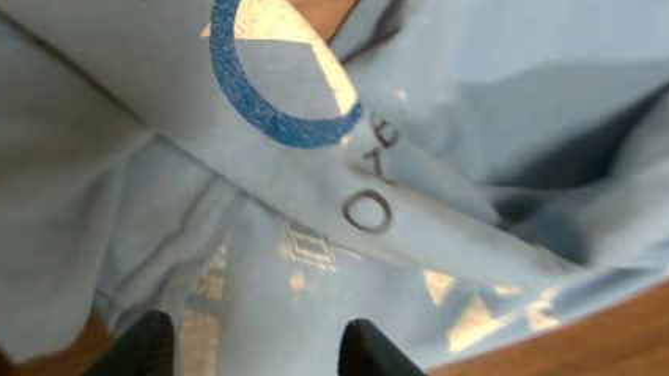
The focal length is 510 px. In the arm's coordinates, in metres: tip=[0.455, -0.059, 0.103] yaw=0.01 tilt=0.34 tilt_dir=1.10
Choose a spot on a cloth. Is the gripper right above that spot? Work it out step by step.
Cloth: pixel (65, 85)
Going straight down, the gripper lands at: (214, 201)
Gap right in the picture ≈ -0.054 m
Gap up in the picture ≈ 0.045 m
Picture right, in the arm's axes = (cos(yaw), sin(yaw)) = (cos(0.01), sin(0.01)) = (1.000, 0.010)
Picture up, in the arm's axes = (-sin(yaw), cos(yaw)) = (-0.010, 1.000)
Move = gap right × picture right + gap up × picture up = -0.054 × (1.000, 0.010) + 0.045 × (-0.010, 1.000) = (-0.054, 0.044) m
Goal = tip + move = (0.455, -0.059) + (-0.054, 0.044) = (0.401, -0.015) m
Distance to move = √((-0.054)² + 0.044²) = 0.070 m
Lined up (within 0.02 m)? 0.070 ≥ 0.02, so no
